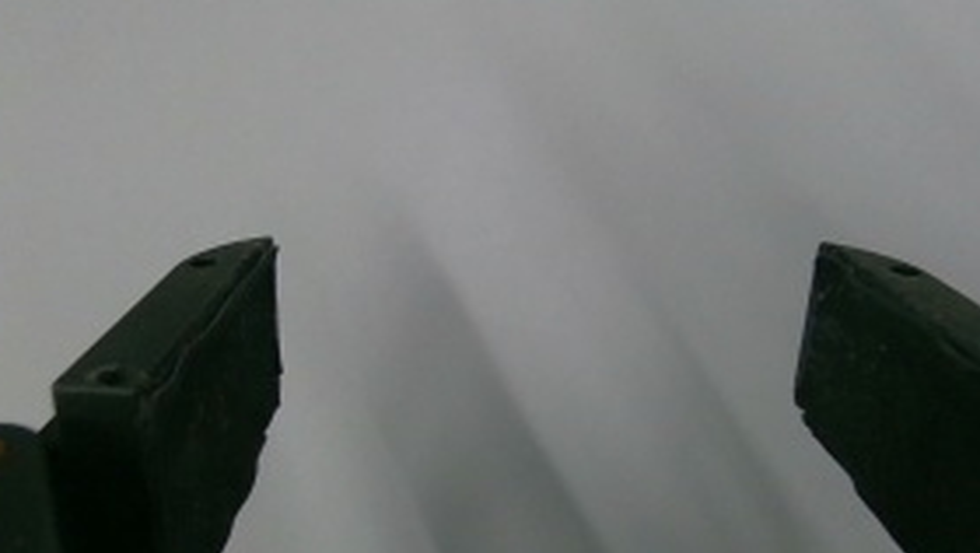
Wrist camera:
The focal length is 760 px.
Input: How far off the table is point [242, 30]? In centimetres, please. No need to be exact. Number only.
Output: 0
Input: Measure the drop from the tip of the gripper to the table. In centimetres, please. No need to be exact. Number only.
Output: 2
